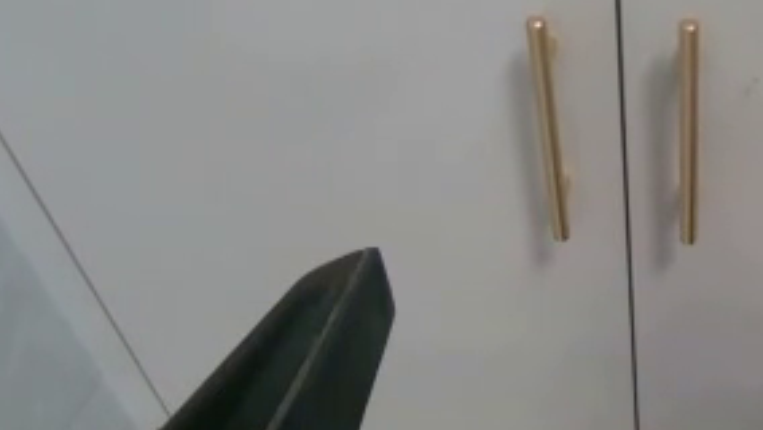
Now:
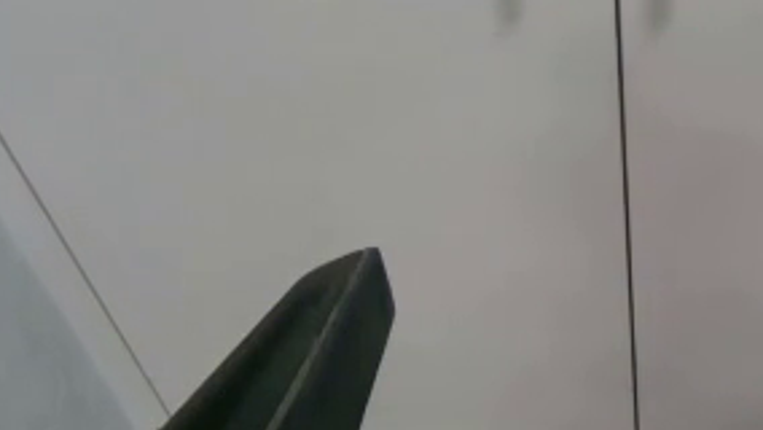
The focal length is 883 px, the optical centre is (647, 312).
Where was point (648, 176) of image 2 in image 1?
[653, 367]
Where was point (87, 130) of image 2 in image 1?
[188, 332]
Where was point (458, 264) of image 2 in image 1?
[492, 427]
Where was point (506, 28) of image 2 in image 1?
[538, 268]
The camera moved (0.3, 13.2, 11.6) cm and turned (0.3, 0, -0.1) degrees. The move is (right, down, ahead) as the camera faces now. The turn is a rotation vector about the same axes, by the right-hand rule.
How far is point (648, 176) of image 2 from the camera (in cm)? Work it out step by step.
Match in image 1: (653, 367)
Lens distortion: small
With the camera's turn undone = (653, 367) rotated by (-0.3, 0, 0.1) degrees = (653, 372)
Disparity in y = 372 - 176 = 196 px
Pixels from centre = 372 - 312 = 60 px
Depth = (focal length · move down - pixels from centre · move ahead) / disparity = (883 · 13.2 - 60 · 11.6) / 196 = (11655.6 - 696) / 196 = 10959.6 / 196 = 55.9 cm
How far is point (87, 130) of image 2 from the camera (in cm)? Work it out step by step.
Match in image 1: (188, 332)
Lens distortion: small
With the camera's turn undone = (188, 332) rotated by (-0.3, 0, 0.1) degrees = (188, 336)
Disparity in y = 336 - 130 = 206 px
Pixels from centre = 336 - 312 = 24 px
Depth = (focal length · move down - pixels from centre · move ahead) / disparity = (883 · 13.2 - 24 · 11.6) / 206 = (11655.6 - 278.4) / 206 = 11377.2 / 206 = 55.2 cm
